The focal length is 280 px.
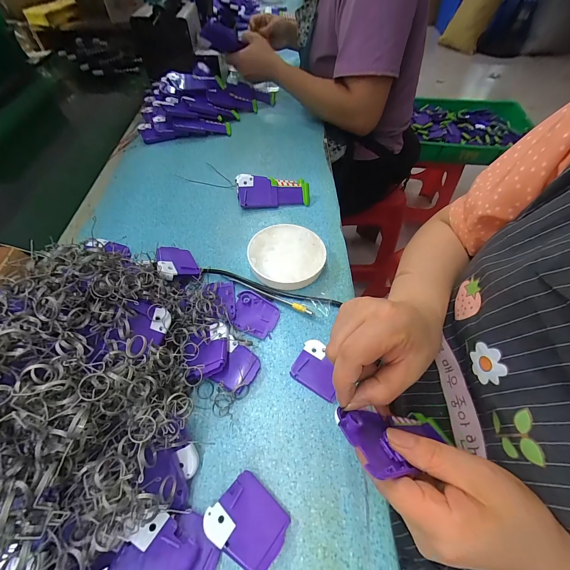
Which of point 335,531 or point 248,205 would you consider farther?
point 248,205

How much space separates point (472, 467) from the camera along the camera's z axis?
0.178m

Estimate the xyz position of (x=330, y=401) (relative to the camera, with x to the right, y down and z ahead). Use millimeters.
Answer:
(49, 125, 296)

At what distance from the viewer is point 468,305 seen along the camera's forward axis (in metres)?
0.260

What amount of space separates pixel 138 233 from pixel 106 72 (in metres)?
0.665

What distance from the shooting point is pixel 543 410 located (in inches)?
7.71

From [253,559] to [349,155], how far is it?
75.2 cm

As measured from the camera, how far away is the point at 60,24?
2.871ft

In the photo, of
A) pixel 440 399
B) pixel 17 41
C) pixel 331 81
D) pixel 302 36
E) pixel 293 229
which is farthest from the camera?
pixel 17 41

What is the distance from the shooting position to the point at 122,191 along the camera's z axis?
49.4 cm

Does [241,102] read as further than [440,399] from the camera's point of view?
Yes

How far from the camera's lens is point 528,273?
0.204m

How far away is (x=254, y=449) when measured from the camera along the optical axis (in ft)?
0.894

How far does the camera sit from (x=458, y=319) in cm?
27.2

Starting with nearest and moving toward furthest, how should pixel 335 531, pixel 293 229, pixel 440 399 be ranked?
pixel 335 531, pixel 440 399, pixel 293 229

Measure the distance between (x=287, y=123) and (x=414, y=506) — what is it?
0.709m

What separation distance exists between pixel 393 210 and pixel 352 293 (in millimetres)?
615

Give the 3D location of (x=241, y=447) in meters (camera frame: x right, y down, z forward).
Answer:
(-0.043, 0.161, 0.273)

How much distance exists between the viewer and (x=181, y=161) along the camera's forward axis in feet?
1.779

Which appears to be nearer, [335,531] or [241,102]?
[335,531]

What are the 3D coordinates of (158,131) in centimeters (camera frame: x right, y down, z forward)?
(-26.2, -31.7, 57.1)

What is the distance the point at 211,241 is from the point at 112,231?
15.6 cm

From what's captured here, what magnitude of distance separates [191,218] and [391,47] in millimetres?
461
